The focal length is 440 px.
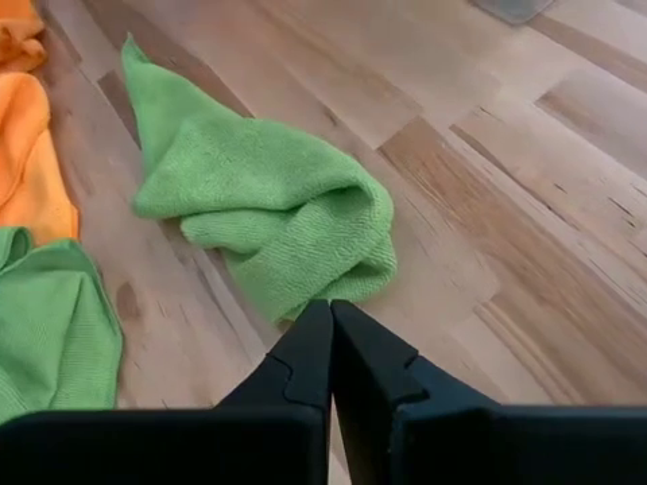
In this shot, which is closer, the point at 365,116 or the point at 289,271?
the point at 289,271

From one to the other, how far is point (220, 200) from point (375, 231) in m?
0.101

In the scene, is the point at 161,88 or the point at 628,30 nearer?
the point at 628,30

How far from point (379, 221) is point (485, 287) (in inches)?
2.84

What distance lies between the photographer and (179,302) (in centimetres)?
28.7

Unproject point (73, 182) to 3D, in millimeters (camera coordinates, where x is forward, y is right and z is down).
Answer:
(354, -212, -51)

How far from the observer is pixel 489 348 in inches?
9.22

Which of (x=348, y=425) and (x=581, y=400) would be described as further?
(x=581, y=400)

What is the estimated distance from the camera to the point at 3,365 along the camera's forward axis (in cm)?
25.2

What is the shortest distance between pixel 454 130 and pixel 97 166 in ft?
0.925

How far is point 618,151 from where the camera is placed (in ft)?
0.844

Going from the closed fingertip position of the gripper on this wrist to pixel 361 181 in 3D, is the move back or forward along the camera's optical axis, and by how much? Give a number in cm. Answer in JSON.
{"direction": "forward", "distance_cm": 12.2}

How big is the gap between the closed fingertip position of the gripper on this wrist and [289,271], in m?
0.126

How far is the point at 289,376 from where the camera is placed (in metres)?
0.066

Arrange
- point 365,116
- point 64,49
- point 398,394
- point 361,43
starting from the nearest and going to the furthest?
point 398,394 → point 365,116 → point 361,43 → point 64,49

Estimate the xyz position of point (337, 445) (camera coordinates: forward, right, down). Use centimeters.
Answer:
(23.3, 0.7, 10.8)

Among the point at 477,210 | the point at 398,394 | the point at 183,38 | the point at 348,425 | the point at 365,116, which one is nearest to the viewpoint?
the point at 398,394

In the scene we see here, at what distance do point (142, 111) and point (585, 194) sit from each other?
0.308m

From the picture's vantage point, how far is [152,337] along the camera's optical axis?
0.924 ft

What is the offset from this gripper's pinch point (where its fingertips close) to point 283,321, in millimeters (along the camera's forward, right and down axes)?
(155, -27, 29)

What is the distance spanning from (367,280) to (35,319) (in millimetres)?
221

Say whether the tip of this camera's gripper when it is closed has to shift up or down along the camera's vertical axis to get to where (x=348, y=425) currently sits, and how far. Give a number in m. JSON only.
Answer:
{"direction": "down", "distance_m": 0.017}

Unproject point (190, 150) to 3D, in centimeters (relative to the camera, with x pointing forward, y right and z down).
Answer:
(30.3, -9.4, -6.5)

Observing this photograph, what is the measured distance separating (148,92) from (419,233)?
0.774 feet

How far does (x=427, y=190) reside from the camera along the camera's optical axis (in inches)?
10.86

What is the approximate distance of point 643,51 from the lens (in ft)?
0.908

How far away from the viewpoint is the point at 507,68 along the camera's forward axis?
0.969 feet
